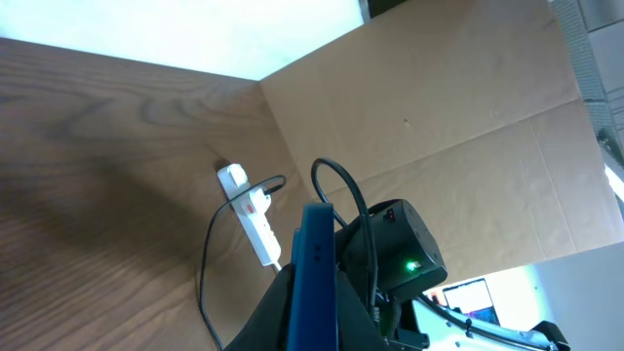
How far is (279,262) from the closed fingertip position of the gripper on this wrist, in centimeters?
60.8

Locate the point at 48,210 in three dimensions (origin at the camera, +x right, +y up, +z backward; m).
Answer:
(-0.256, -0.033, -0.301)

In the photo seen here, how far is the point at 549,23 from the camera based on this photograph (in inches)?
29.65

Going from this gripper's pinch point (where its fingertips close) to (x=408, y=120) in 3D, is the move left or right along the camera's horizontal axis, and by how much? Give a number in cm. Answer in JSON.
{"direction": "right", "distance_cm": 26.3}

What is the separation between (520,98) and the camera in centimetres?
80.4

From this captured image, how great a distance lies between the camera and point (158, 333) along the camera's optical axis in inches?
14.13

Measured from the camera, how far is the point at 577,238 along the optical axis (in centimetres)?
83.9

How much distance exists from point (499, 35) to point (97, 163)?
89.6 centimetres

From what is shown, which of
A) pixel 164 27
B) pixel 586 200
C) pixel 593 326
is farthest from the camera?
pixel 593 326

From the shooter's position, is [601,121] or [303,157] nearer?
[303,157]

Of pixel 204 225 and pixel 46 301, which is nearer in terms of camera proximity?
pixel 46 301

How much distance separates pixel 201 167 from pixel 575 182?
911mm

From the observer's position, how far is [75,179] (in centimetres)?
33.7

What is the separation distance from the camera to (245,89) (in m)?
0.868

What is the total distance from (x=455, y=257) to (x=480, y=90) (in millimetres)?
481

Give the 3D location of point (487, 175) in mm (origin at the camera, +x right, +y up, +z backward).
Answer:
(474, 0, -867)

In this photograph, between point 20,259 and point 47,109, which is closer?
point 20,259

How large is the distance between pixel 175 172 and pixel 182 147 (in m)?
0.056

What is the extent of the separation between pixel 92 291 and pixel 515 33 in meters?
0.973

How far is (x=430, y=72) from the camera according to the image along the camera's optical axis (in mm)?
848

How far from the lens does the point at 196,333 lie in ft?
1.341

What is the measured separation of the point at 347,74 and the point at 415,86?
0.632 ft

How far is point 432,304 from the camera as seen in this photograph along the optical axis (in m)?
0.302

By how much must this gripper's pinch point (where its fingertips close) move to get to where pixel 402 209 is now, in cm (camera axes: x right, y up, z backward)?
(6.5, 0.9, -13.6)

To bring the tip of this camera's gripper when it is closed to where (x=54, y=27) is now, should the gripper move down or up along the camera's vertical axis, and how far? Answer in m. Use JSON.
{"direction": "up", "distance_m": 0.196}

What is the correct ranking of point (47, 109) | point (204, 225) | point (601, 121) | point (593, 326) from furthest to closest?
1. point (593, 326)
2. point (601, 121)
3. point (204, 225)
4. point (47, 109)

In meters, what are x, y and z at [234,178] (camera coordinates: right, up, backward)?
(-0.148, -0.006, -0.586)
